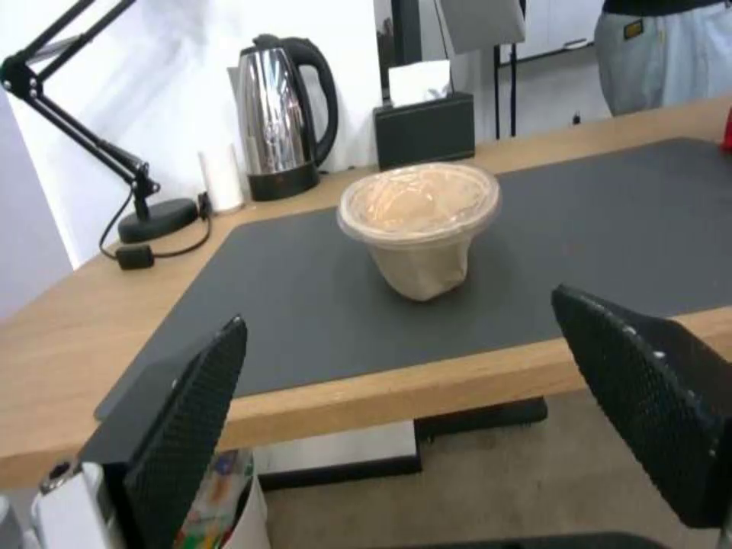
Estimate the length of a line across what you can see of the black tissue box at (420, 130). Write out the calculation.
Real size ≈ 19.6 cm
Edges: (376, 137), (473, 123)
Apparent size = √((473 - 376)² + (137 - 123)²) = 98 px
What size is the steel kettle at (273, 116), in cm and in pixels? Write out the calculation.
Real size ≈ 19.8 cm
Edges: (238, 120), (337, 110)
Apparent size = √((337 - 238)² + (120 - 110)²) = 100 px
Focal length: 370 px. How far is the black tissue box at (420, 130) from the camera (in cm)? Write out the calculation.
Distance = focal length · real size / apparent size = 370 · 19.6 / 98 = 74.0 cm
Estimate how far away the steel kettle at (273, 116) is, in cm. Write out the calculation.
Distance = focal length · real size / apparent size = 370 · 19.8 / 100 = 73.3 cm
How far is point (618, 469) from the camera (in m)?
1.165
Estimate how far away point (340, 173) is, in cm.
84.2
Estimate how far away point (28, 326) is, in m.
0.457
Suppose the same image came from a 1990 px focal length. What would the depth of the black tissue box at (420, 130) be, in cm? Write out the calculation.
Distance = focal length · real size / apparent size = 1990 · 19.6 / 98 = 398.0 cm
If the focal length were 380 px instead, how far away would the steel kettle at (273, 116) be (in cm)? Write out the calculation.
Distance = focal length · real size / apparent size = 380 · 19.8 / 100 = 75.2 cm
